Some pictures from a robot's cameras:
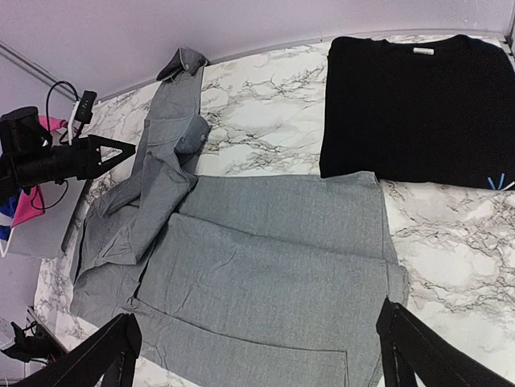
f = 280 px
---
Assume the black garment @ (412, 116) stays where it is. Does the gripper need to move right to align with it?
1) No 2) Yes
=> 2) Yes
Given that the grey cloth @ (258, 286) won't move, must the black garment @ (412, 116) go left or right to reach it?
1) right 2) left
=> 2) left
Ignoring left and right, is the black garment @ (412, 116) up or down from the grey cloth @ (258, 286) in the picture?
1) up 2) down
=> 1) up
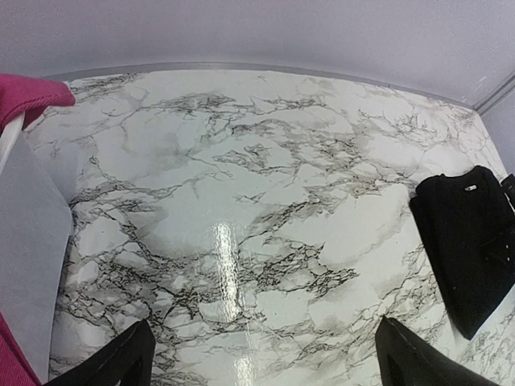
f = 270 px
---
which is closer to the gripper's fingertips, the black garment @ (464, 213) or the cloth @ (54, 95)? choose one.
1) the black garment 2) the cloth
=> 2) the cloth
